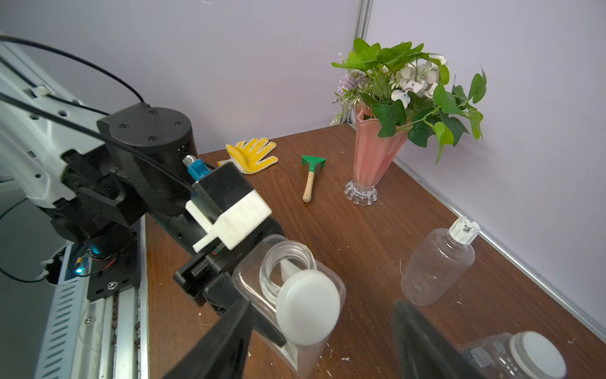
**Would the gripper still be short of the round white plastic cap at x=464, y=231 after advancing 14 cm in the direction it points? Return JSON.**
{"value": true}

**Horizontal alignment with the round white plastic cap at x=464, y=231 requires moving which way, left or right? Return JSON.**
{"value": "right"}

